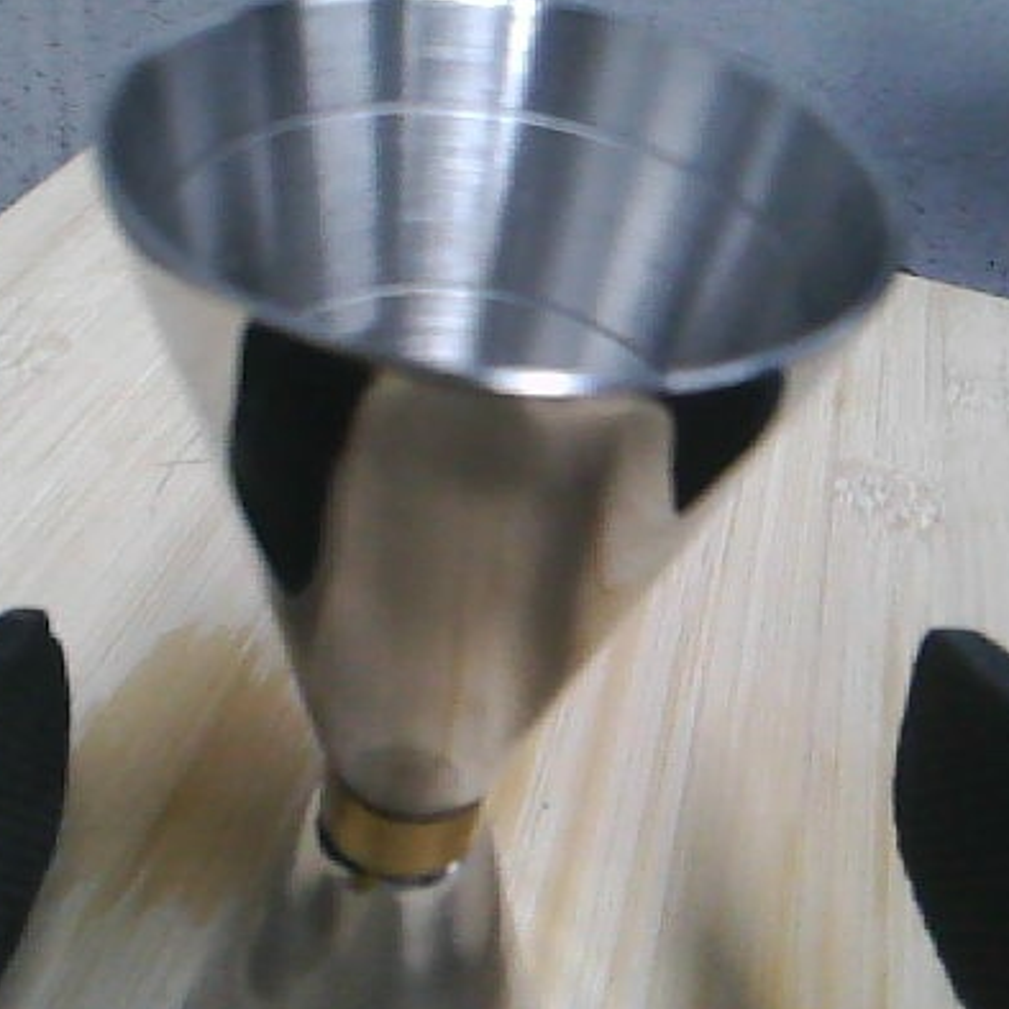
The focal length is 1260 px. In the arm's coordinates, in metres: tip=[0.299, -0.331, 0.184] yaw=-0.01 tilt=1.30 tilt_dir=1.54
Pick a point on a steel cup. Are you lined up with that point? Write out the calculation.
Steel cup: pixel (472, 375)
Where the gripper would land if lowered straight down: (472, 823)
Offset right in the image ≈ -0.008 m
Offset up in the image ≈ -0.028 m, ignoring height (the point only appears above the landing spot because of the viewpoint)
Image right, in the arm's axes = (cos(yaw), sin(yaw)) = (cos(-0.01), sin(-0.01)) = (1.000, -0.010)
Image up, in the arm's axes = (-sin(yaw), cos(yaw)) = (0.010, 1.000)
Move = offset right × image right + offset up × image up = -0.008 × (1.000, -0.010) + (-0.028) × (0.010, 1.000) = (-0.008, -0.028) m
Target = tip + move = (0.299, -0.331) + (-0.008, -0.028) = (0.291, -0.359) m
Distance to move = √((-0.008)² + (-0.028)²) = 0.029 m
Lined up (within 0.02 m)? 0.029 ≥ 0.02, so no
